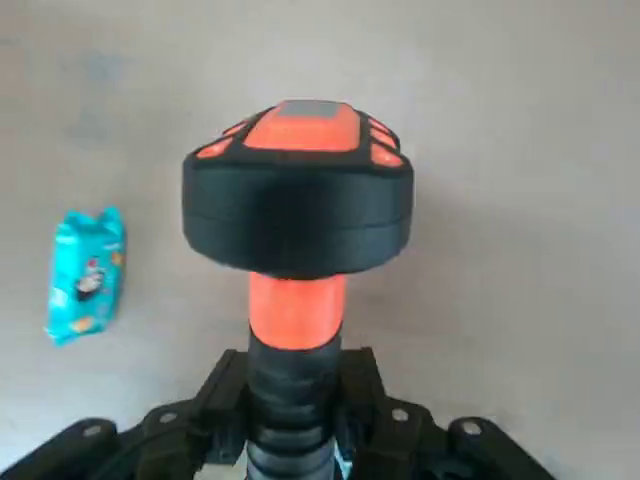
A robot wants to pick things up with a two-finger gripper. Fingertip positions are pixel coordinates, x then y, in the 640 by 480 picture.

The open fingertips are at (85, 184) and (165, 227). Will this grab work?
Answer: No

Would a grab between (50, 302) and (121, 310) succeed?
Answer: Yes

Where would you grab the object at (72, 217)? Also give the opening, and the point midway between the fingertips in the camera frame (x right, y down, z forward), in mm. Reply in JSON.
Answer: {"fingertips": [[53, 247], [127, 294]], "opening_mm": 80, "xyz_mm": [-218, 25, 362]}

